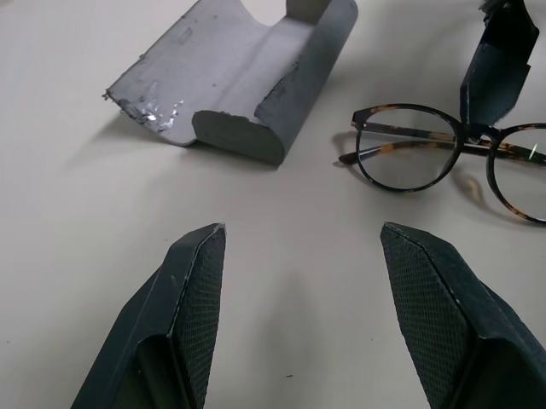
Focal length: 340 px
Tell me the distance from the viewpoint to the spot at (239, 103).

23.5 centimetres

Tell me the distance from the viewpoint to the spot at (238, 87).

24.9 centimetres

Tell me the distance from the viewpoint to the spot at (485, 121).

17.7 centimetres

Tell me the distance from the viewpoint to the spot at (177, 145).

22.5 centimetres

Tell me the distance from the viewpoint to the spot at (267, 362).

13.7 centimetres

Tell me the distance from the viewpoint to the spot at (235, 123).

19.1 centimetres

